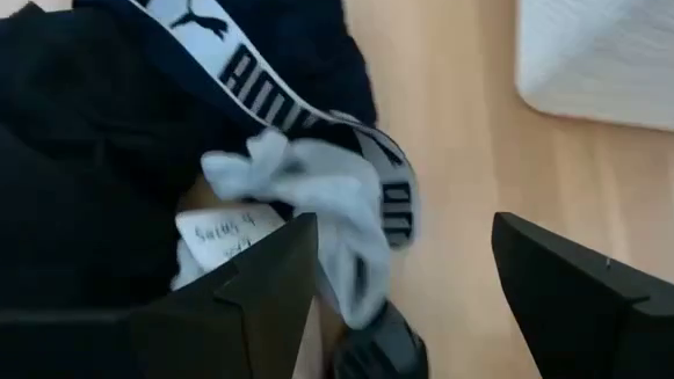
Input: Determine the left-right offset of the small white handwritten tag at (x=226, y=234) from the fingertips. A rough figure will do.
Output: With respect to the gripper tips, the lateral displacement of the small white handwritten tag at (x=226, y=234) is 8 cm to the left.
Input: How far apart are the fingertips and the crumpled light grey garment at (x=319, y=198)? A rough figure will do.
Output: Measured from the fingertips, the crumpled light grey garment at (x=319, y=198) is 6 cm away.
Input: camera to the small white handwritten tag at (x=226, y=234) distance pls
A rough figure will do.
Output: The camera sees the small white handwritten tag at (x=226, y=234) at a depth of 17 cm.
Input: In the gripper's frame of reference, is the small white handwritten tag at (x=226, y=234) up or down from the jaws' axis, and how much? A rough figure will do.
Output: In the end effector's frame, the small white handwritten tag at (x=226, y=234)'s up/down displacement from the approach line is 3 cm down.
